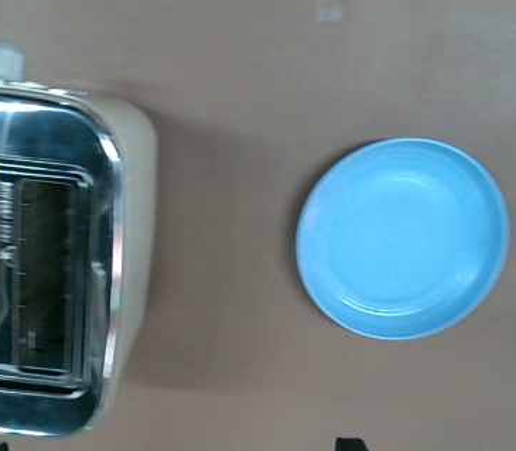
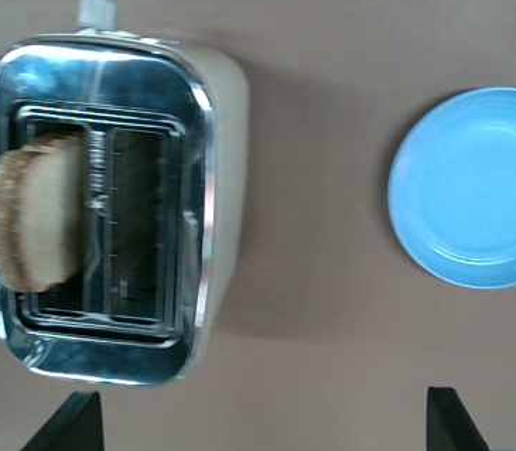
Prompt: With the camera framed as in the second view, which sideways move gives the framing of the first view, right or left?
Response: right

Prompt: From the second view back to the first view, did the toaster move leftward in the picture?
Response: yes

